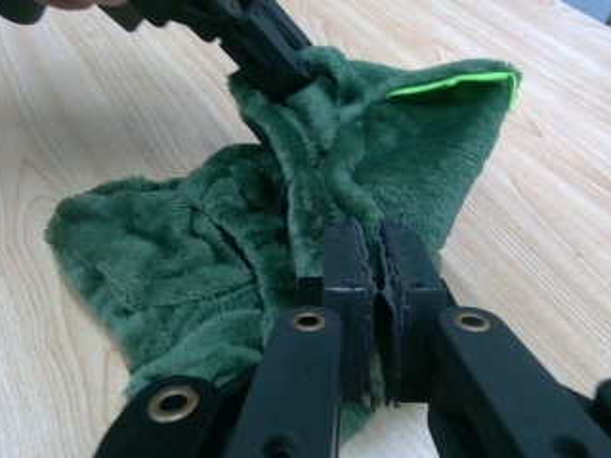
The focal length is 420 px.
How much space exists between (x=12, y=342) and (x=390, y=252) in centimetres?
16.6

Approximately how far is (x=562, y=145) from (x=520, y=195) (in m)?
0.064

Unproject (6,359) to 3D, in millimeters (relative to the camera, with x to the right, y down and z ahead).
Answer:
(-117, 52, 170)

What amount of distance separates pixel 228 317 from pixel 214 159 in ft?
0.267

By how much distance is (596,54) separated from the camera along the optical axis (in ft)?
1.096

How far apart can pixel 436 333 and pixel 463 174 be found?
9.8cm

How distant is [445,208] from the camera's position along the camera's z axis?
147 mm

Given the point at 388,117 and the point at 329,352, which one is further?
the point at 388,117

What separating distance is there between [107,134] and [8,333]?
125 millimetres

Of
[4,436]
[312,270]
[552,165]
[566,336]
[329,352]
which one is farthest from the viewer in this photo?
[552,165]

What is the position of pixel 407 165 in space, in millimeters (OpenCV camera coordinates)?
(39, -24, 155)

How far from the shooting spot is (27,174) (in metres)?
0.230

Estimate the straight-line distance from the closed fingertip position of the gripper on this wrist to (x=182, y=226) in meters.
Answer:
0.099

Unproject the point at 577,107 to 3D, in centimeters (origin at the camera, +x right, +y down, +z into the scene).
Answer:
(19.8, -8.8, 28.8)

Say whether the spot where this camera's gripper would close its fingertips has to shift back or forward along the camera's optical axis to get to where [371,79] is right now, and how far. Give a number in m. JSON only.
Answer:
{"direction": "forward", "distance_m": 0.062}

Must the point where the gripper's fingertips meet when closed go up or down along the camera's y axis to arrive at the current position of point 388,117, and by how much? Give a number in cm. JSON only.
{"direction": "up", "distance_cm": 5.1}

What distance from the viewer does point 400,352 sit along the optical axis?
77 mm

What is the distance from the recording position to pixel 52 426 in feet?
0.514

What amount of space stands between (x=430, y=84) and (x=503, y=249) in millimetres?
107

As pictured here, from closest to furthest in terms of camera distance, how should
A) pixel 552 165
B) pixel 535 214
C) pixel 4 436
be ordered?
pixel 4 436
pixel 535 214
pixel 552 165

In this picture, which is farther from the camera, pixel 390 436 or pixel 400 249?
pixel 390 436

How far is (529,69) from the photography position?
0.316 m

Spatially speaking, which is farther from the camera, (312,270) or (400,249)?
(312,270)

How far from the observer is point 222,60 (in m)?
0.304

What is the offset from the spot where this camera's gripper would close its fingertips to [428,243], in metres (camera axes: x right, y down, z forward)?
(0.026, -0.001, 0.029)

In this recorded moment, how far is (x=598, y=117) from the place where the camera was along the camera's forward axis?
0.930 feet

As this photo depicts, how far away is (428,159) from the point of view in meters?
0.154
